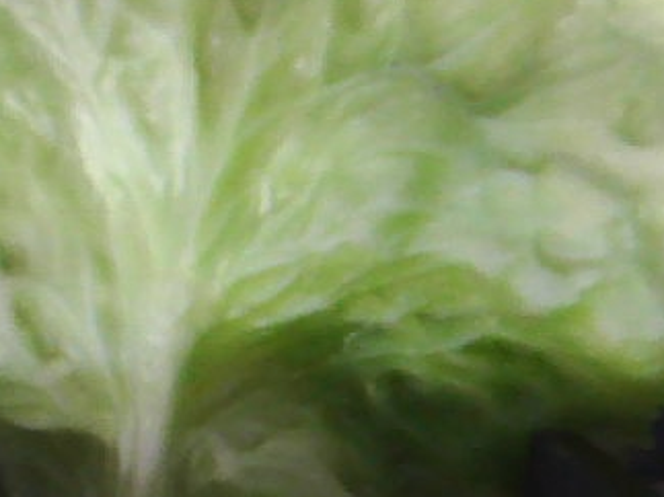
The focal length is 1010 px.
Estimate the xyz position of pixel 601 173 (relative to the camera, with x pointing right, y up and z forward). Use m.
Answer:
(0.026, 0.007, 0.100)

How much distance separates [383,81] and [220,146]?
0.66 inches

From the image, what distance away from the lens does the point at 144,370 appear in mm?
100

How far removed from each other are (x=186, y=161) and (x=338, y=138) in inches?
0.59

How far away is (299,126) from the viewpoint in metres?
0.10

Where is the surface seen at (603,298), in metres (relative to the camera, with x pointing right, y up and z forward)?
(0.026, -0.005, 0.099)

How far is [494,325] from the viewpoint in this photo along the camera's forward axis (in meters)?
0.10

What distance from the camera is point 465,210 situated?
0.10m

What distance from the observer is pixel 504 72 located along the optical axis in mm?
97

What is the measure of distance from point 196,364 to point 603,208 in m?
0.04

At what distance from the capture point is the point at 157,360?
0.10 meters

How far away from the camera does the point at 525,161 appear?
0.10 metres

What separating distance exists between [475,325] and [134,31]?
4.4cm

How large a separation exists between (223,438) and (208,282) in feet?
0.05

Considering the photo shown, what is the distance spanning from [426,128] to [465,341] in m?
0.02

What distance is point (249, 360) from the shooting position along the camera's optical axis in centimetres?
10.2

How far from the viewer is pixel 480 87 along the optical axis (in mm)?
98

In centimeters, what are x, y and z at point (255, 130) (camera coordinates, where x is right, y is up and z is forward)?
(-0.7, 1.1, 9.8)
